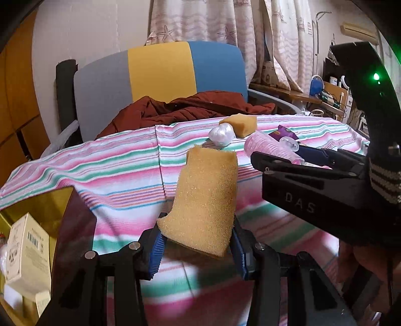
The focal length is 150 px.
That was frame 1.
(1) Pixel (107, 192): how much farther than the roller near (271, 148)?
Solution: The difference in camera distance, pixel (107, 192) minus the roller near (271, 148), is 1.5 inches.
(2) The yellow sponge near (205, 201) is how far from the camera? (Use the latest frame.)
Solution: Measured from the camera, the yellow sponge near (205, 201) is 3.9 inches away.
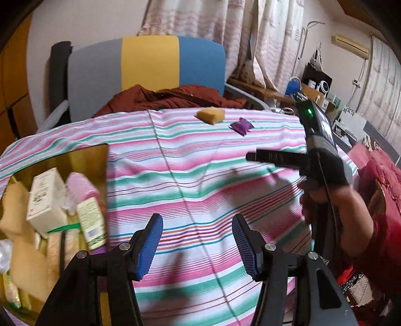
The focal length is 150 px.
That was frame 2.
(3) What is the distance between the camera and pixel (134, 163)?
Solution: Pixel (134, 163) has a depth from the camera of 10.3 inches.
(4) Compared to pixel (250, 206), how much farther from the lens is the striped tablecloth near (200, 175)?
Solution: The front-to-back separation from pixel (250, 206) back to the striped tablecloth near (200, 175) is 1.6 inches.
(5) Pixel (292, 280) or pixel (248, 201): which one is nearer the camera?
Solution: Out of pixel (292, 280) and pixel (248, 201), closest to the camera is pixel (292, 280).
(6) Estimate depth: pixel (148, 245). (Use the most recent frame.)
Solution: The range from the camera to pixel (148, 245) is 3.3 inches.
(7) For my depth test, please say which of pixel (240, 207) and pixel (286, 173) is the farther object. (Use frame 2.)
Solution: Comparing how far pixel (240, 207) and pixel (286, 173) are from the camera, the farther is pixel (286, 173).
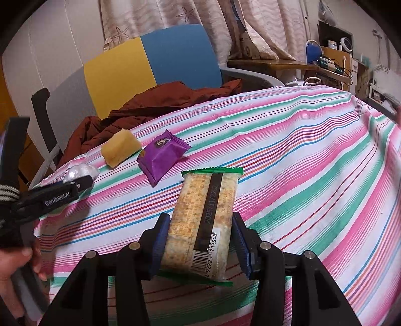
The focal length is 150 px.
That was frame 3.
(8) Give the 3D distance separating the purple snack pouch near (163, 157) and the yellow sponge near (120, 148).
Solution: As the crow flies, the purple snack pouch near (163, 157) to the yellow sponge near (120, 148) is 3.4 inches.
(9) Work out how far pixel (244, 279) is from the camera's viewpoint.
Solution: The estimated depth of pixel (244, 279) from the camera is 3.3 inches.
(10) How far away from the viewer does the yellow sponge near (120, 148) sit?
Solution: The distance from the camera to the yellow sponge near (120, 148) is 8.1 inches.
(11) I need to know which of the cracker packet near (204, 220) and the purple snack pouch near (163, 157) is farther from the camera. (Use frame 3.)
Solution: Comparing how far the cracker packet near (204, 220) and the purple snack pouch near (163, 157) are from the camera, the farther is the purple snack pouch.
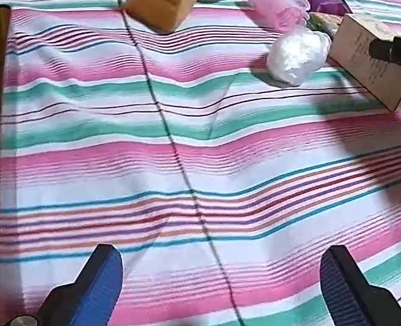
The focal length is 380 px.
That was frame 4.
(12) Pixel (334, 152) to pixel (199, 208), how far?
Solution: The distance from pixel (334, 152) to pixel (199, 208) is 4.4 inches.
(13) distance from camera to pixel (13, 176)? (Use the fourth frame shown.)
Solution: The estimated depth of pixel (13, 176) from the camera is 7.8 inches.
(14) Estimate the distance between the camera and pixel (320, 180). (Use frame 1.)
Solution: Pixel (320, 180) lies at roughly 2.6 inches from the camera.
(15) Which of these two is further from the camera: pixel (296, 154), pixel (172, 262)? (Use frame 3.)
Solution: Ranking pixel (296, 154) and pixel (172, 262) by depth, the farther comes out as pixel (296, 154).
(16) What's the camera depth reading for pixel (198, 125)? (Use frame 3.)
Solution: As far as I can tell, pixel (198, 125) is 9.6 inches from the camera.
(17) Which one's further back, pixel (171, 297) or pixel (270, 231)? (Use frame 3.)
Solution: Between pixel (171, 297) and pixel (270, 231), the more distant from the lens is pixel (270, 231).
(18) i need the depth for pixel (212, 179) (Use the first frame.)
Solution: The distance between the lens and pixel (212, 179) is 4.1 inches.
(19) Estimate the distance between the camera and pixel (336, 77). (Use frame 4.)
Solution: The camera sees pixel (336, 77) at a depth of 12.8 inches.
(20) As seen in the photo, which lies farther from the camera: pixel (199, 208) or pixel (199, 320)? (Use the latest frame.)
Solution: Between pixel (199, 208) and pixel (199, 320), the object deeper in the scene is pixel (199, 208).
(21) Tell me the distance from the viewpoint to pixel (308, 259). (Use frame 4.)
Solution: Seen from the camera, pixel (308, 259) lies at a depth of 7.7 inches.
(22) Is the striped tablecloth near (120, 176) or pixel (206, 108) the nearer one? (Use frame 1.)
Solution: Measured from the camera, the closer of the striped tablecloth near (120, 176) and pixel (206, 108) is the striped tablecloth near (120, 176).
